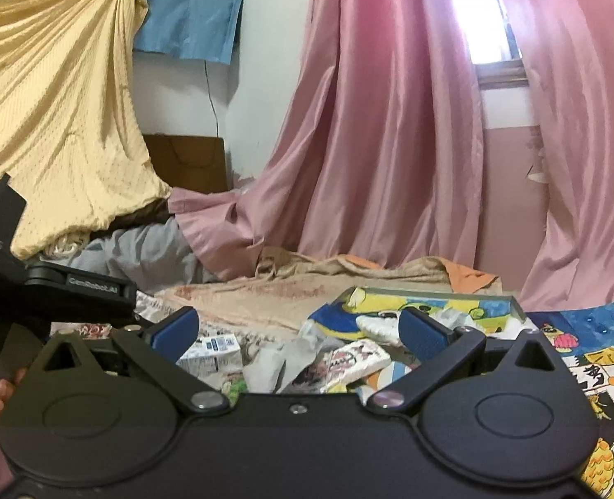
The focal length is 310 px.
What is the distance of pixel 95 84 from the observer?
2.955ft

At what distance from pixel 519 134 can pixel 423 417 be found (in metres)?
0.817

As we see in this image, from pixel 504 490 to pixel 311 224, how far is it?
768 mm

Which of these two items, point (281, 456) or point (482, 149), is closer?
point (281, 456)

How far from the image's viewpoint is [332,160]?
768 millimetres

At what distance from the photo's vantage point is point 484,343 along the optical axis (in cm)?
8.2

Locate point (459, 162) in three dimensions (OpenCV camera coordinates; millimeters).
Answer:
(369, -215, 673)

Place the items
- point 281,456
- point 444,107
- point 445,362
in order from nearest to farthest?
point 281,456 → point 445,362 → point 444,107

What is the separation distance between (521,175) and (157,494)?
83.2 cm

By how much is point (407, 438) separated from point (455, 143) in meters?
0.757

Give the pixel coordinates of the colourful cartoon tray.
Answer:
(513, 304)

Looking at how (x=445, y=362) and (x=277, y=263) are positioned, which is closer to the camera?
(x=445, y=362)

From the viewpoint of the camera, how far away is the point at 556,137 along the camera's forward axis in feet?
1.561

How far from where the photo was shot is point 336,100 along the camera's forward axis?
751 millimetres

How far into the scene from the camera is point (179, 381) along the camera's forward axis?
64mm

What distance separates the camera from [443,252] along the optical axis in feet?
2.204

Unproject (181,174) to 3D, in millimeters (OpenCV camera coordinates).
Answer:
(-657, -399, 1516)

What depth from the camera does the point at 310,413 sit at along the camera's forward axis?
0.183 feet

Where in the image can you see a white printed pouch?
(354, 359)
